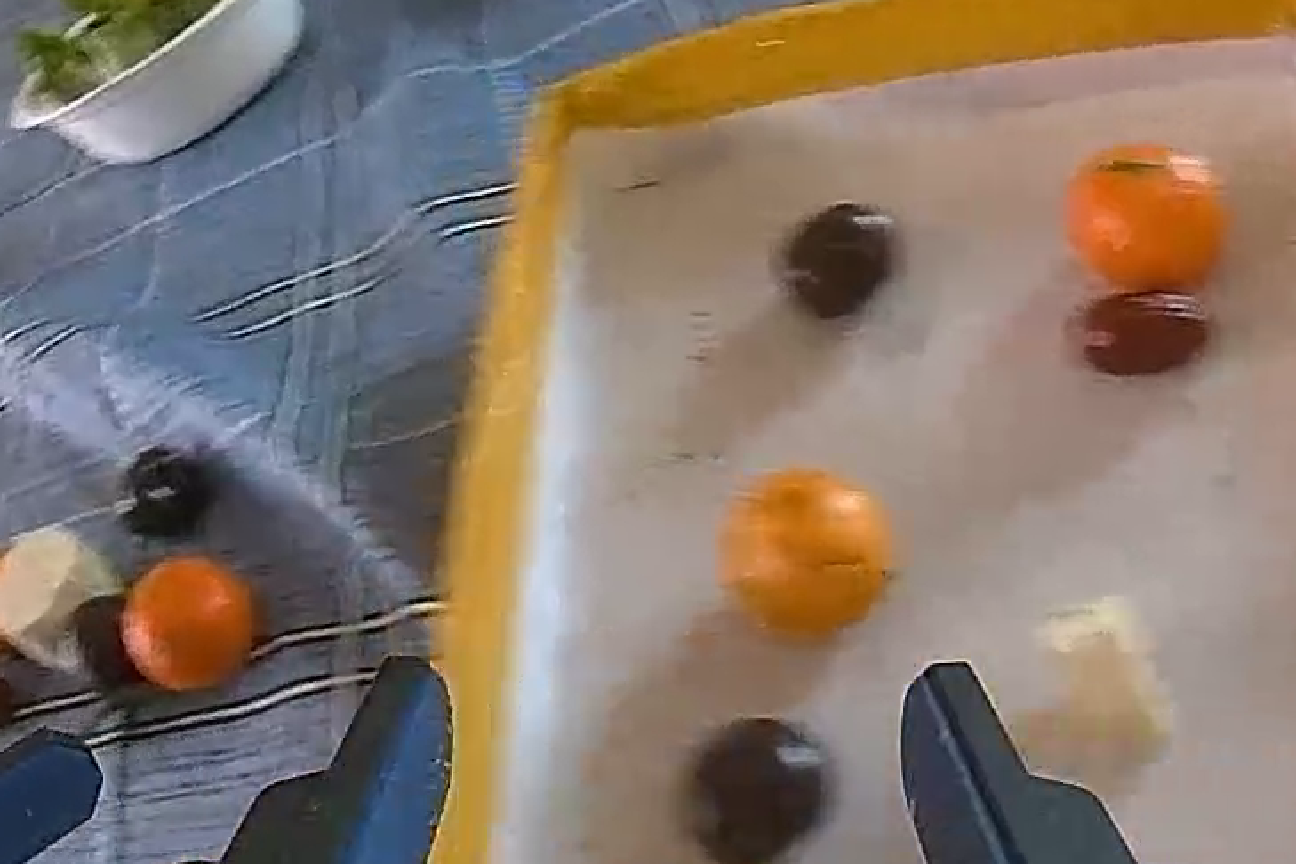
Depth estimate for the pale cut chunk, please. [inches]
7

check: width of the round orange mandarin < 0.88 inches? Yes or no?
no

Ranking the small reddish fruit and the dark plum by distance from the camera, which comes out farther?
small reddish fruit

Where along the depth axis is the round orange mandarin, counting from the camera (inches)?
8

